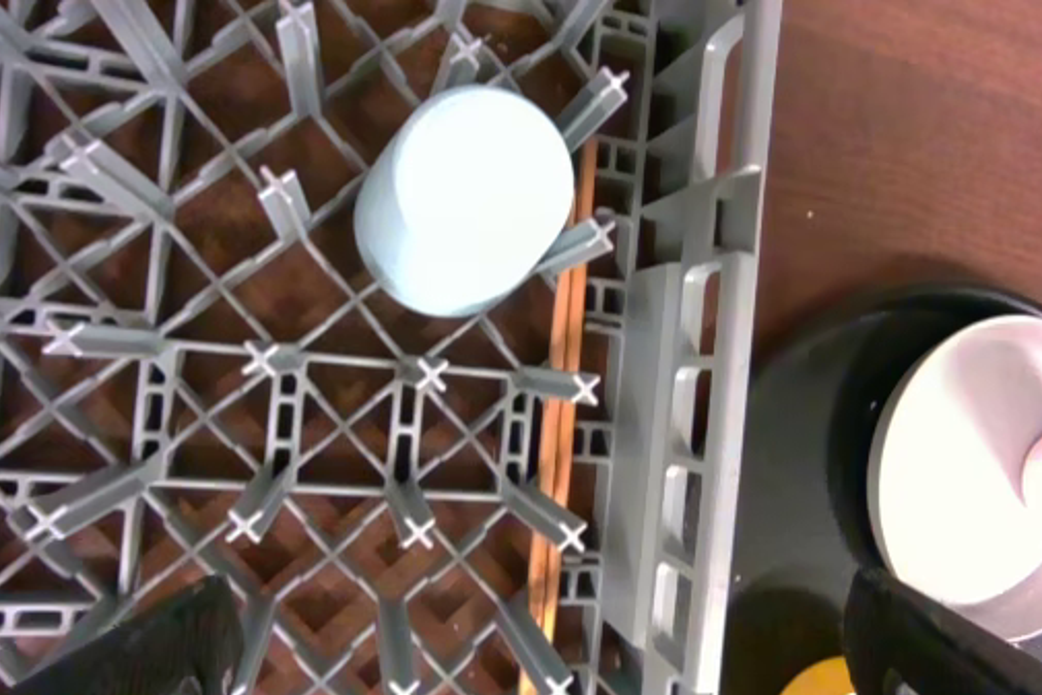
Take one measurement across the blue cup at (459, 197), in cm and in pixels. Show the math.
Physical size ~ 5.9 cm
Edge pixels: (388, 144), (541, 259)
Size in the image = sqrt((541 - 388)**2 + (259 - 144)**2) = 191 px
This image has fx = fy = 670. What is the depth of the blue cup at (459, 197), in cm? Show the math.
Depth = focal length * physical size / size in the image = 670 * 5.9 / 191 = 20.7 cm
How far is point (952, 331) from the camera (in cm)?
39.1
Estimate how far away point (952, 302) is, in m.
0.38
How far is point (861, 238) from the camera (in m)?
0.38
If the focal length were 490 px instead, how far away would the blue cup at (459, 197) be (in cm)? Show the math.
Depth = focal length * physical size / size in the image = 490 * 5.9 / 191 = 15.1 cm
